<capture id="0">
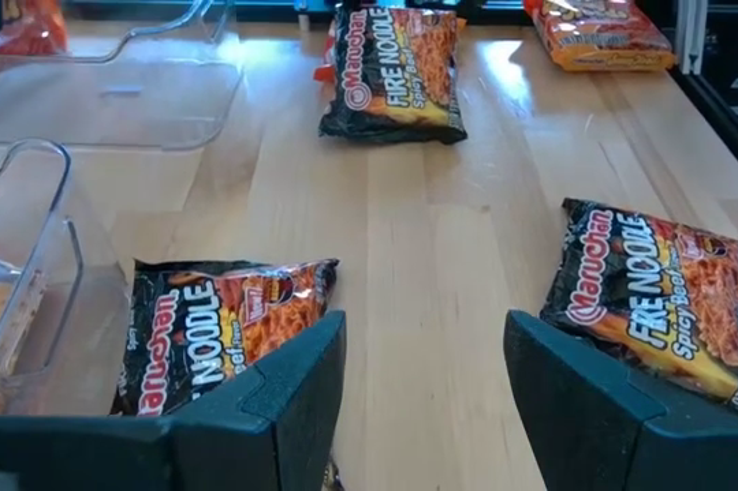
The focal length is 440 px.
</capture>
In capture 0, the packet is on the right.
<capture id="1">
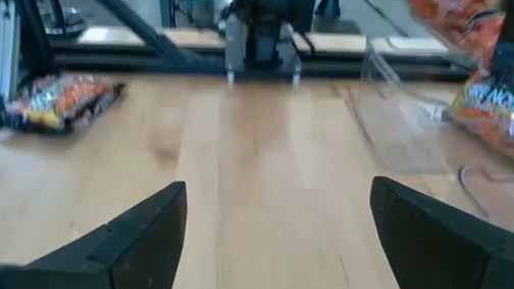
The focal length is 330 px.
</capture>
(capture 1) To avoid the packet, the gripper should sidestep right.
